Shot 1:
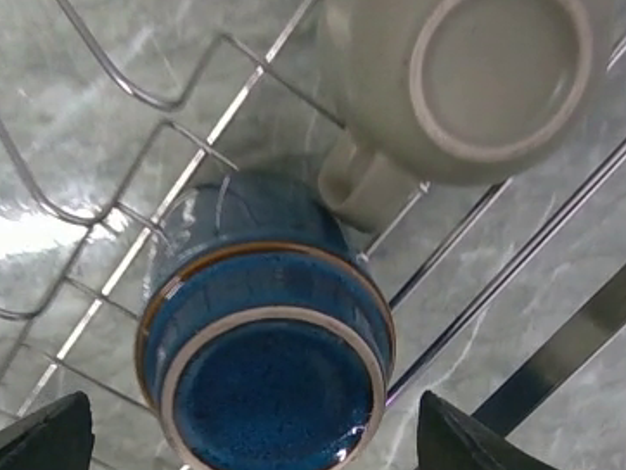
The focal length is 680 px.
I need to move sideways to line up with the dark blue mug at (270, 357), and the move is 5 mm to the right.
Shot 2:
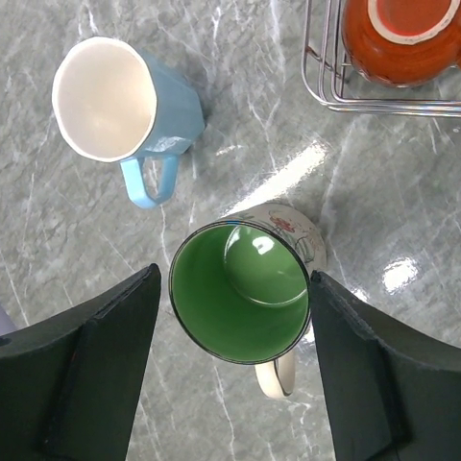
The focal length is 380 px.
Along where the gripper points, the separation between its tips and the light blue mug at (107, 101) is 176 mm.
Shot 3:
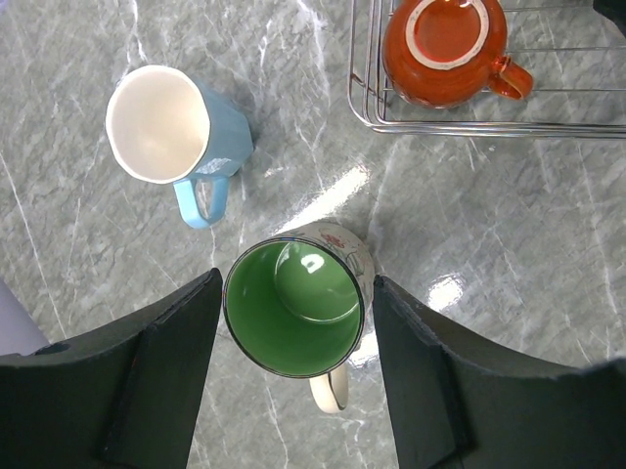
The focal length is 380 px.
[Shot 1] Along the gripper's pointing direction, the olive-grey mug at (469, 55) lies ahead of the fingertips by 54 mm.
